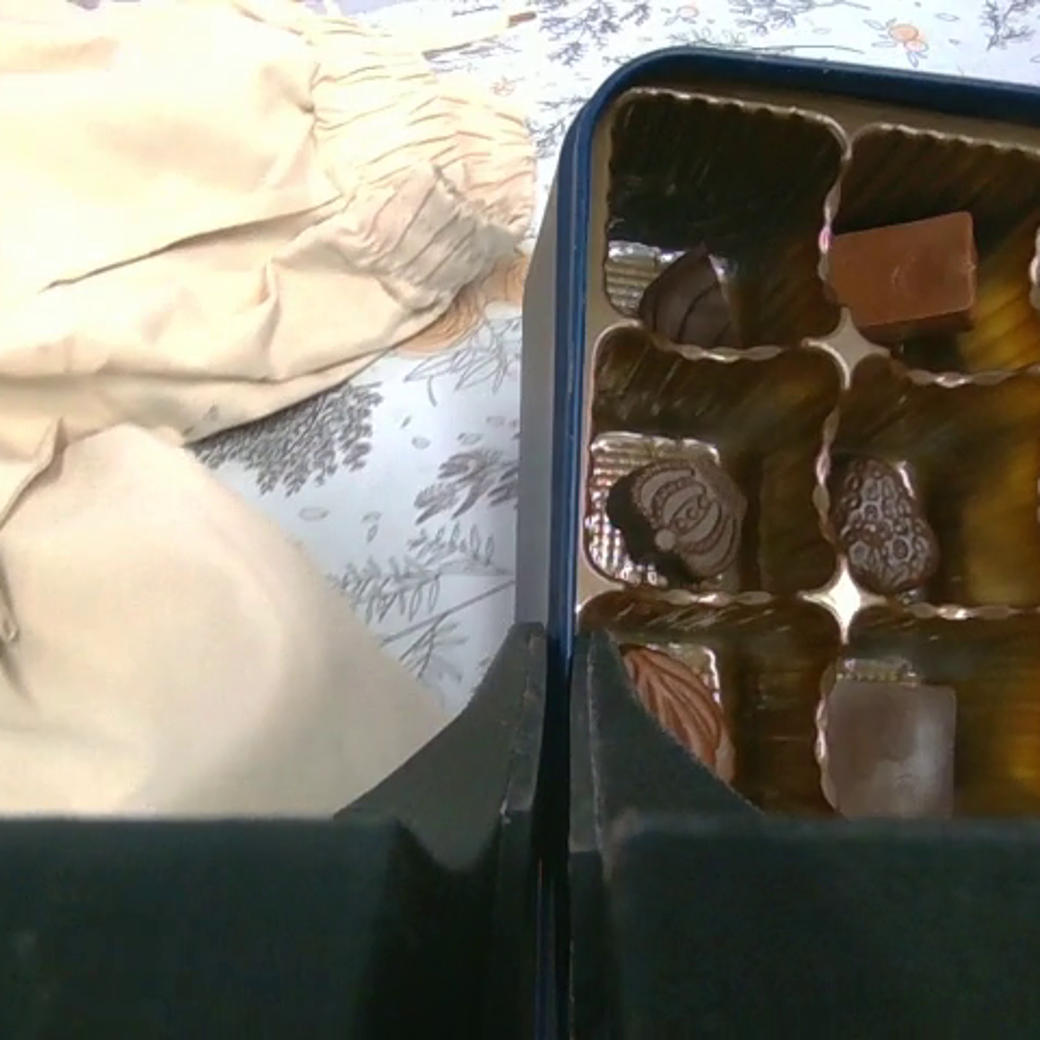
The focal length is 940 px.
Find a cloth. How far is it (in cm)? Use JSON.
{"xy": [55, 228], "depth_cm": 28.2}
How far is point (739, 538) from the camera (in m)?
0.176
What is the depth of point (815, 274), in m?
0.165
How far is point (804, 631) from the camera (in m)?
0.158
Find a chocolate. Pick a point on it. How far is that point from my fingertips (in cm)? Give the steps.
Where the fingertips would meet: pixel (565, 647), depth ~ 14.9 cm
Chocolate: pixel (672, 499), depth ~ 17.7 cm
Ahead = object depth - fingertip depth = 17.7 - 14.9 = 2.8 cm
Right of the fingertips ~ 2.0 cm
Down from the fingertips ~ -2.5 cm
Distance = sqrt(ahead**2 + right**2 + down**2) = sqrt(2.8**2 + 2.0**2 + (-2.5)**2) = 4.3 cm
